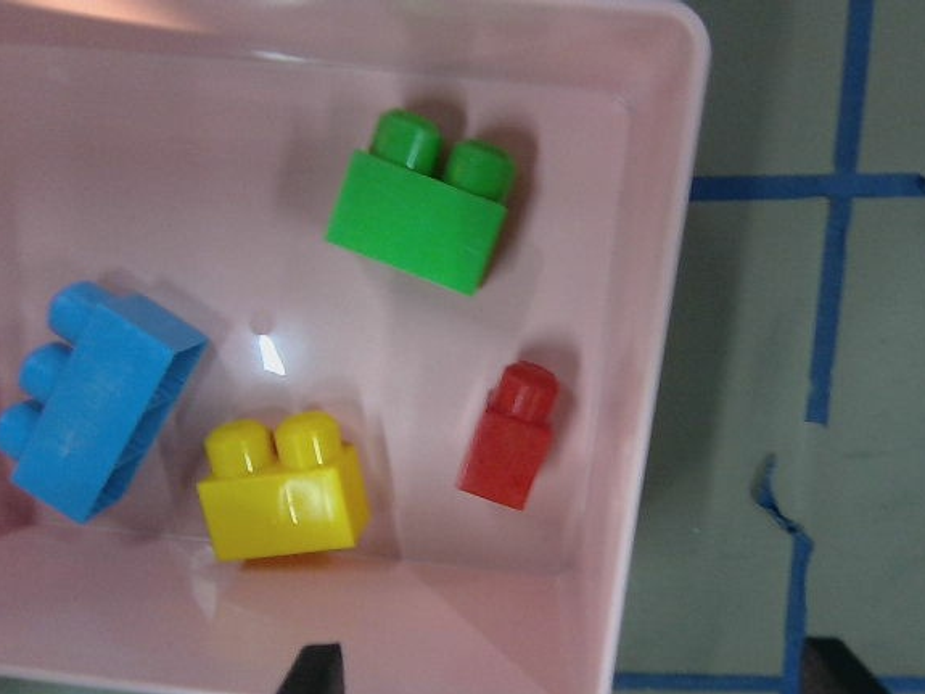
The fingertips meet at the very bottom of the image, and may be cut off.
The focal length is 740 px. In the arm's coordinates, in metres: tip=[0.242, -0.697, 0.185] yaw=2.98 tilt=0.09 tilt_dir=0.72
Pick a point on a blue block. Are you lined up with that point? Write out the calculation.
Blue block: pixel (106, 390)
Where the gripper would land: (563, 448)
Offset right in the image ≈ -0.189 m
Offset up in the image ≈ 0.035 m
Image right, in the arm's axes = (cos(yaw), sin(yaw)) = (cos(2.98), sin(2.98)) = (-0.987, 0.161)
Image up, in the arm's axes = (-sin(yaw), cos(yaw)) = (-0.161, -0.987)
Move = offset right × image right + offset up × image up = -0.189 × (-0.987, 0.161) + 0.035 × (-0.161, -0.987) = (0.181, -0.065) m
Target = tip + move = (0.242, -0.697) + (0.181, -0.065) = (0.423, -0.762) m
Distance to move = √(0.181² + (-0.065)²) = 0.192 m
Lined up (within 0.02 m)? 0.192 ≥ 0.02, so no
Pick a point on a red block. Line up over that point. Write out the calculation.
Red block: pixel (510, 446)
Where the gripper would land: (563, 448)
Offset right in the image ≈ -0.023 m
Offset up in the image ≈ 0.008 m
Image right, in the arm's axes = (cos(yaw), sin(yaw)) = (cos(2.98), sin(2.98)) = (-0.987, 0.161)
Image up, in the arm's axes = (-sin(yaw), cos(yaw)) = (-0.161, -0.987)
Move = offset right × image right + offset up × image up = -0.023 × (-0.987, 0.161) + 0.008 × (-0.161, -0.987) = (0.021, -0.012) m
Target = tip + move = (0.242, -0.697) + (0.021, -0.012) = (0.263, -0.709) m
Distance to move = √(0.021² + (-0.012)²) = 0.024 m
Lined up to begin with (within 0.02 m)? 0.024 ≥ 0.02, so no
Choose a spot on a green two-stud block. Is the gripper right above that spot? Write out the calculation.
Green two-stud block: pixel (406, 218)
Where the gripper would land: (563, 448)
Offset right in the image ≈ -0.061 m
Offset up in the image ≈ 0.102 m
Image right, in the arm's axes = (cos(yaw), sin(yaw)) = (cos(2.98), sin(2.98)) = (-0.987, 0.161)
Image up, in the arm's axes = (-sin(yaw), cos(yaw)) = (-0.161, -0.987)
Move = offset right × image right + offset up × image up = -0.061 × (-0.987, 0.161) + 0.102 × (-0.161, -0.987) = (0.044, -0.110) m
Target = tip + move = (0.242, -0.697) + (0.044, -0.110) = (0.286, -0.807) m
Distance to move = √(0.044² + (-0.110)²) = 0.118 m
Lined up (within 0.02 m)? 0.118 ≥ 0.02, so no
